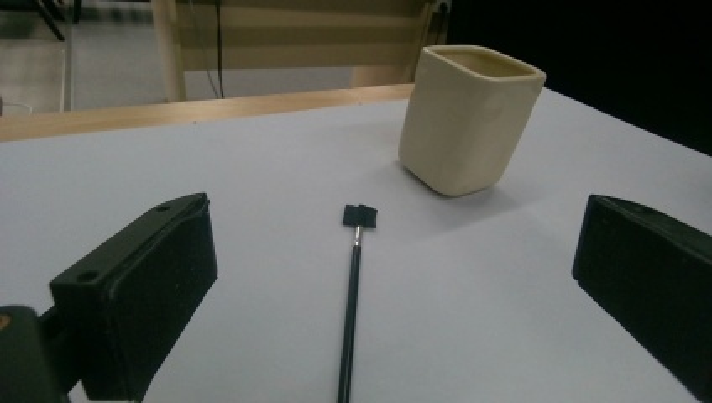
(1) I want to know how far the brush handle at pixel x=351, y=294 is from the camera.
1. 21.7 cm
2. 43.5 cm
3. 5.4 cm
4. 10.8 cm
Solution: 1
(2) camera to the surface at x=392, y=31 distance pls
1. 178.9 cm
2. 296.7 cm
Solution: 1
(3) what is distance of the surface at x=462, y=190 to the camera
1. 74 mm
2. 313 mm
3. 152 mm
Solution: 2
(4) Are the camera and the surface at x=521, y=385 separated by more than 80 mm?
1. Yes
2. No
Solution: 1
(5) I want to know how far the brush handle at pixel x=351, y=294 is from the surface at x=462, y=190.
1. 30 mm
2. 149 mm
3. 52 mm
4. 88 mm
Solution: 2
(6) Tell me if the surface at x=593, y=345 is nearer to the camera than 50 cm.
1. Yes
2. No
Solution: 1
